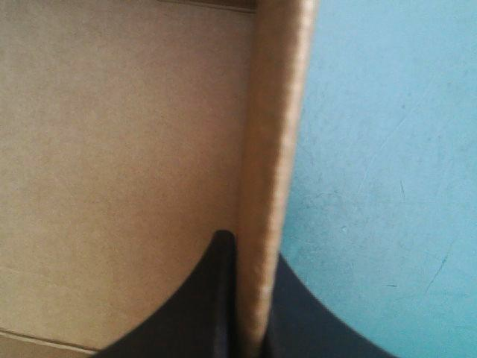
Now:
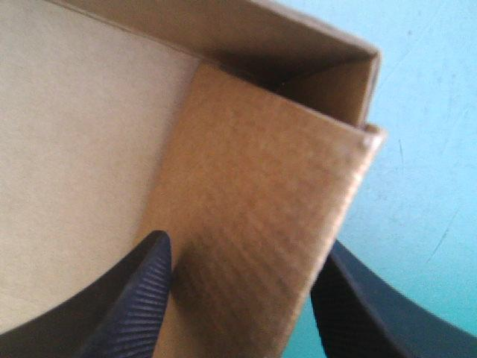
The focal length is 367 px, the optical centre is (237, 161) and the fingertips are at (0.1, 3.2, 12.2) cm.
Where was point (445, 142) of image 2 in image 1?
[438, 185]
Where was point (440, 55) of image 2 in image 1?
[428, 122]
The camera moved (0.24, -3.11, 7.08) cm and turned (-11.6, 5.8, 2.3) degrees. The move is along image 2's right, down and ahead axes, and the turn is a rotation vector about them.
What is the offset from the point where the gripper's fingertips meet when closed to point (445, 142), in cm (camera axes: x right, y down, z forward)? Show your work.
In image 1: (438, 185)
Lens distortion: small
Without the rotation = (438, 185) rotated by (11.6, -5.8, -2.3) degrees = (393, 104)
Parallax in x = 393 - 445 = -52 px
Pixels from centre = 393 - 237 = 156 px
Depth = (focal length * move right - pixels from centre * move ahead) / parallax = (367 * 0.24 - 156 * 7.08) / (-52) = (88.08 - 1104.48) / (-52) = -1016.4 / (-52) = 19.5 cm
Right of the camera ~ 10.9 cm
Down from the camera ~ -1.0 cm
From the fingertips = (right, down, depth) - fingertips = (10.9, -1.0, 19.5) - (0.1, 3.2, 12.2) = (10.8, -4.2, 7.3) cm
Between the fingers? no
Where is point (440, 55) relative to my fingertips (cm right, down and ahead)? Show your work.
In image 1: (428, 122)
Lens distortion: small
Without the rotation = (428, 122) rotated by (11.6, -5.8, -2.3) degrees = (387, 41)
Parallax in x = 387 - 440 = -53 px
Pixels from centre = 387 - 237 = 150 px
Depth = (focal length * move right - pixels from centre * move ahead) / parallax = (367 * 0.24 - 150 * 7.08) / (-53) = (88.08 - 1062) / (-53) = -973.92 / (-53) = 18.4 cm
Right of the camera ~ 10.1 cm
Down from the camera ~ -5.2 cm
From the fingertips = (right, down, depth) - fingertips = (10.1, -5.2, 18.4) - (0.1, 3.2, 12.2) = (10.0, -8.4, 6.2) cm
Between the fingers? no
